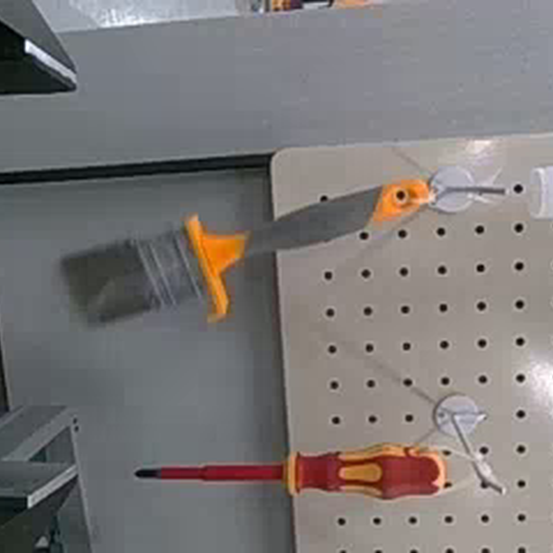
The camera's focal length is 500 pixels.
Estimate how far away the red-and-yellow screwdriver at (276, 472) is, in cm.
32.5
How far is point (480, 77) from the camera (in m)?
0.386
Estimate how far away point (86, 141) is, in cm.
41.4
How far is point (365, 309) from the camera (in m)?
0.388
